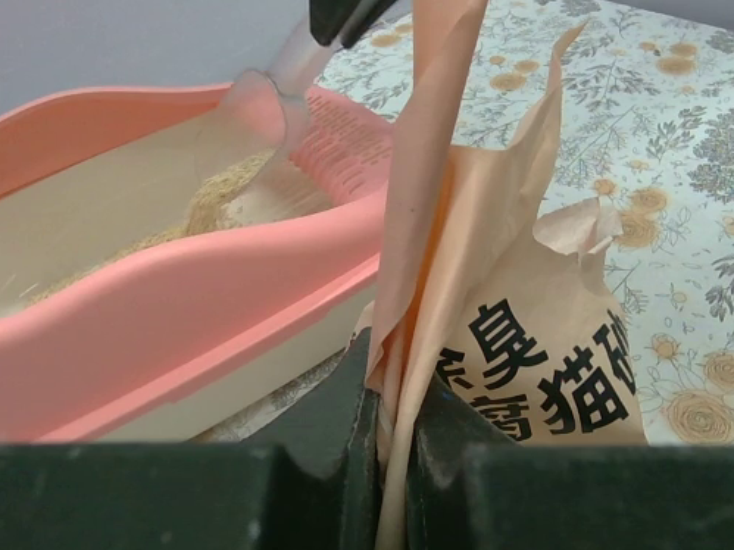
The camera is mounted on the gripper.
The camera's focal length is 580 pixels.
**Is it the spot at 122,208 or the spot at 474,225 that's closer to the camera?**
the spot at 474,225

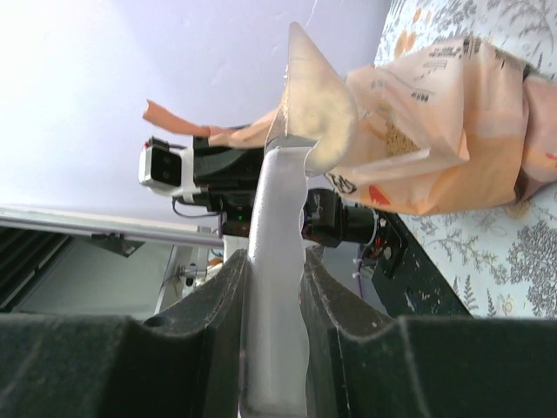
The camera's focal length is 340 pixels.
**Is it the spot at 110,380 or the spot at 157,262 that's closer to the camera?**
the spot at 110,380

